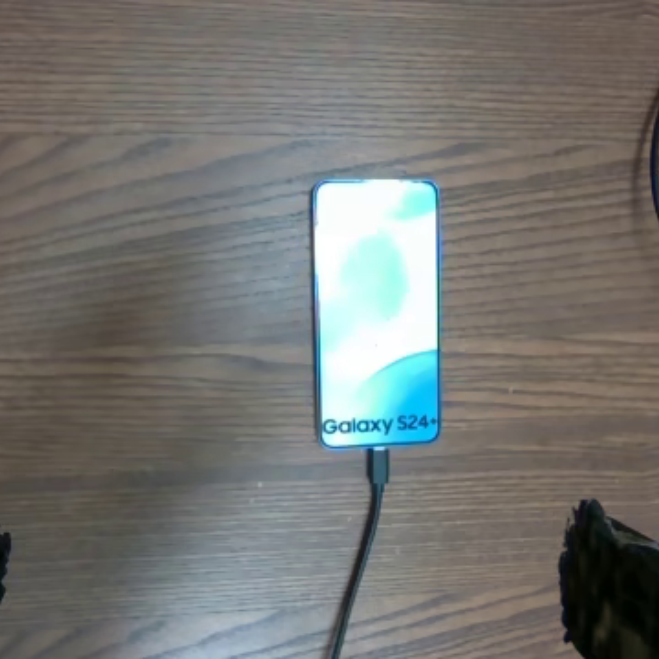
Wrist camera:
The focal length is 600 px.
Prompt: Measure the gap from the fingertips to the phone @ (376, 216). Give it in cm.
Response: Roughly 27.4 centimeters.

